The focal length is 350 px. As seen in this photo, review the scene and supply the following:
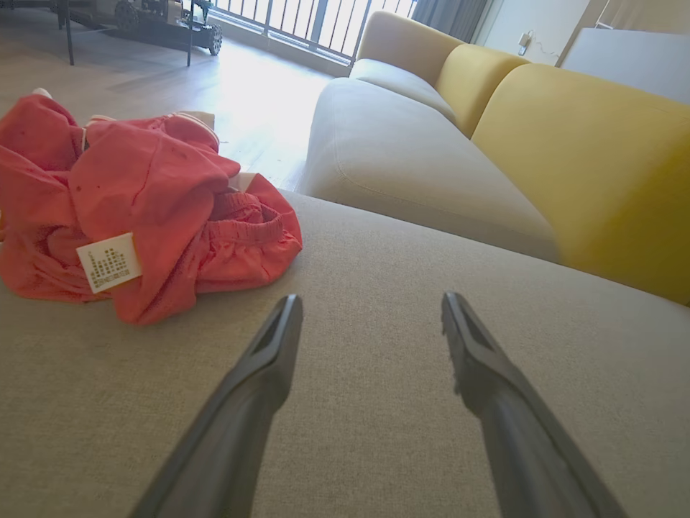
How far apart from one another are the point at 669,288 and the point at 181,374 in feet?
3.200

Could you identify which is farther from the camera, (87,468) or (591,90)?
(591,90)

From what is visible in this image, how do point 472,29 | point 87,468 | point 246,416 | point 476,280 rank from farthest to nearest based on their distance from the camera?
point 472,29
point 476,280
point 87,468
point 246,416

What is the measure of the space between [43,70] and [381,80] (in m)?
1.494

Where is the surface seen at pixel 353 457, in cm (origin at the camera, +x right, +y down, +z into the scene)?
(0.5, 12.2, 21.0)

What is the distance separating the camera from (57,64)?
1.638 m

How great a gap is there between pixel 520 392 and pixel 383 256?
1.071 ft

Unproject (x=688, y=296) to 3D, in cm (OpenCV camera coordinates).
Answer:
(79.0, 8.4, 73.0)

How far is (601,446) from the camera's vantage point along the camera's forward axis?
259 millimetres

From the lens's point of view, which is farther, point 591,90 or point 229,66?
point 229,66

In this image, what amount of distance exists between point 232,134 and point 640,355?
159.4 cm

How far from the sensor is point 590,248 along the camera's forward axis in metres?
0.749

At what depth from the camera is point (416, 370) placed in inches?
10.68

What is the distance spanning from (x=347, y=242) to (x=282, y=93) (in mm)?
2289

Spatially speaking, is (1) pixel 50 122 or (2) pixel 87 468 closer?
(2) pixel 87 468

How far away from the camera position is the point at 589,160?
0.822m

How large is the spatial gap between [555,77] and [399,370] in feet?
4.361

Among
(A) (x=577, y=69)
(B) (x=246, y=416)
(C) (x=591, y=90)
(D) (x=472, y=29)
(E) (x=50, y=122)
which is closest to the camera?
(B) (x=246, y=416)

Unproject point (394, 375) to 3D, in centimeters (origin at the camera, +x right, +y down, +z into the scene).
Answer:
(3.8, 8.9, 26.3)

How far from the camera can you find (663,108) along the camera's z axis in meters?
0.703

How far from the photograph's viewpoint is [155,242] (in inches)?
8.90

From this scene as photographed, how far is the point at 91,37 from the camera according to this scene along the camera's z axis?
212.6 centimetres

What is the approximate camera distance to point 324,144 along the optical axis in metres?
0.890
